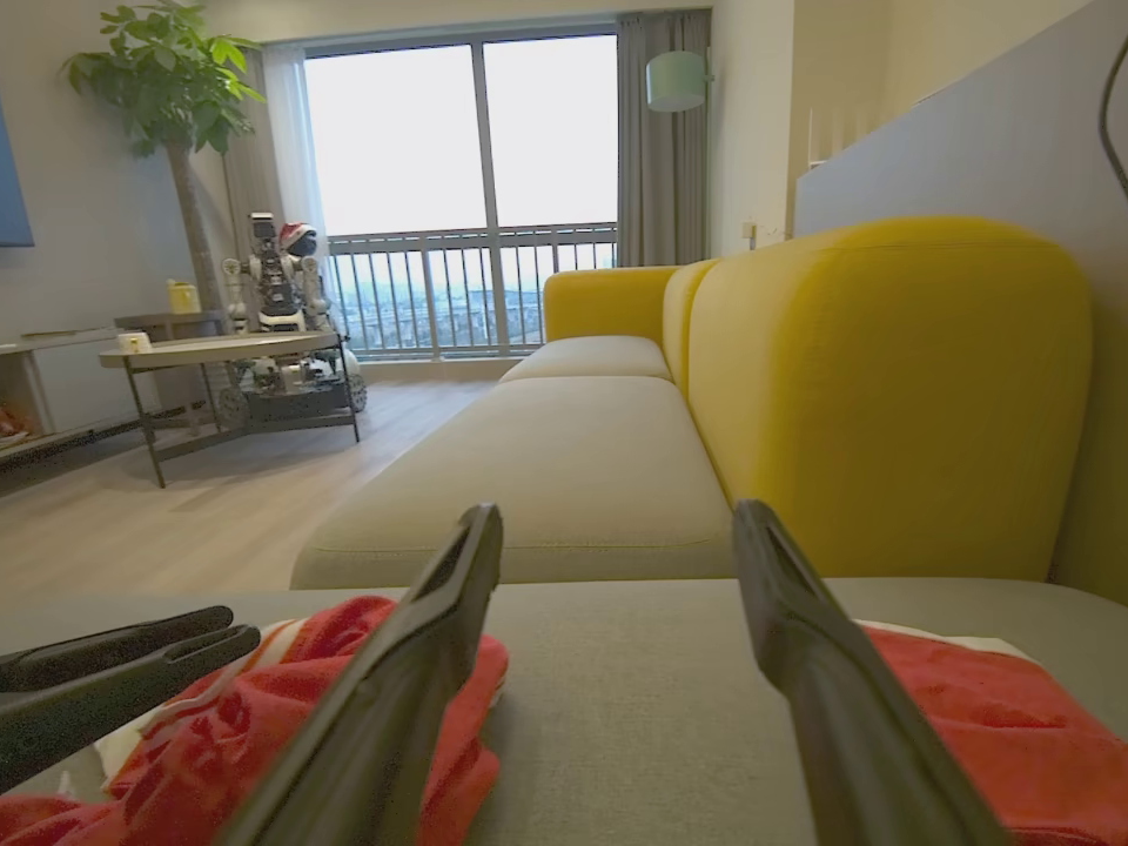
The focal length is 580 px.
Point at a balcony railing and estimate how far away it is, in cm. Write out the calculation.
Pixel: (427, 307)
Opposite edges: (470, 230), (476, 355)
Apparent size = √((476 − 470)² + (355 − 230)²) = 125 px
Physical size ≈ 84.3 cm
Depth = focal length × physical size ÷ apparent size = 580 × 84.3 ÷ 125 = 391.2 cm
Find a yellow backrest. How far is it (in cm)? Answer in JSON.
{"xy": [892, 336], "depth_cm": 54.3}
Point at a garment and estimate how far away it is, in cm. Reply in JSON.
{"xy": [202, 756], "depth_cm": 20.7}
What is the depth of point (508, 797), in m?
0.278
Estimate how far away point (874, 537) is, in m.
0.602
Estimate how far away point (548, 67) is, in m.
3.611
